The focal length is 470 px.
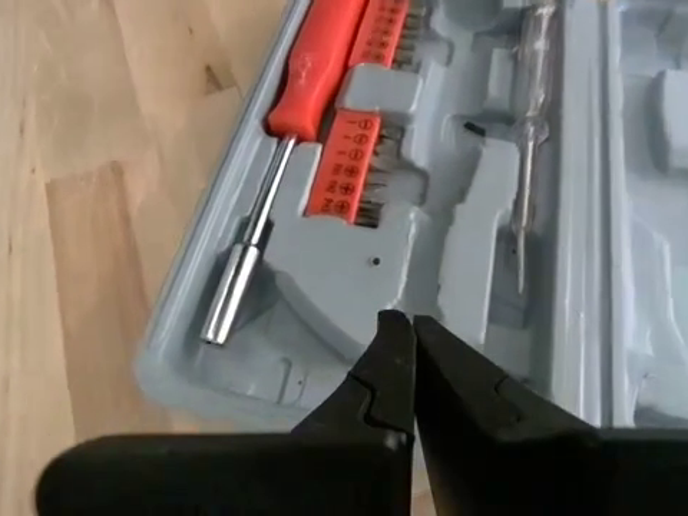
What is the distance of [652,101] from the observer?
180mm

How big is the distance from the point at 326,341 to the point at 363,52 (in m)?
0.12

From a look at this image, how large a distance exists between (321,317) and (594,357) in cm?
8.1

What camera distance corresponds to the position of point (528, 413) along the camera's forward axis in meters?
0.06

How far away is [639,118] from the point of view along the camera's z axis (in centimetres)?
18.2

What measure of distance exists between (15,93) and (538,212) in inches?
9.16

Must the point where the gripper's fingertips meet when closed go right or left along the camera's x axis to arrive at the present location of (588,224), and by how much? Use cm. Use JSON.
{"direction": "right", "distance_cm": 6.3}

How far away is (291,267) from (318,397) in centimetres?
4.2

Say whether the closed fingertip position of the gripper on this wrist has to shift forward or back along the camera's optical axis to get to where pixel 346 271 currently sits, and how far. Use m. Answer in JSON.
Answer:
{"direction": "forward", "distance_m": 0.043}

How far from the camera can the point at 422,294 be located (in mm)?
146

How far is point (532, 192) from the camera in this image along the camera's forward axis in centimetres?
15.9

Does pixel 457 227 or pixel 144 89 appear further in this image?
pixel 144 89

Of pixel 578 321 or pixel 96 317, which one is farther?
pixel 96 317

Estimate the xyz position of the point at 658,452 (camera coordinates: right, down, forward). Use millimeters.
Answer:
(24, 15, 33)

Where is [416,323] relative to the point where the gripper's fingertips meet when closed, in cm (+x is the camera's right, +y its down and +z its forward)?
(-0.1, -0.5, -0.9)

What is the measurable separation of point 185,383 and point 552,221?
0.12 metres

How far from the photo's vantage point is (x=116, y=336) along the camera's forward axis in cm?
16.4

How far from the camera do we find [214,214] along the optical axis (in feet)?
0.53

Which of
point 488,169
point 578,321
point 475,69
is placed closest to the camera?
point 578,321

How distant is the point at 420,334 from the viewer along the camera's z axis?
92 millimetres

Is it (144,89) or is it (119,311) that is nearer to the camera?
(119,311)

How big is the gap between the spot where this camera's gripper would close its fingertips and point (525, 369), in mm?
53

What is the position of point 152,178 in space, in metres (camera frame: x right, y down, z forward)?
(-0.077, -0.032, 0.193)

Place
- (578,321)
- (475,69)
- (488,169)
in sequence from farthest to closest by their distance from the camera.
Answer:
(475,69) > (488,169) > (578,321)

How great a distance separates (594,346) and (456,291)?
0.139 feet

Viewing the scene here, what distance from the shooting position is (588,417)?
0.12m

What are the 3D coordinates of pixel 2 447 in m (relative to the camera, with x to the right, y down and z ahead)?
(-0.106, 0.059, 0.150)
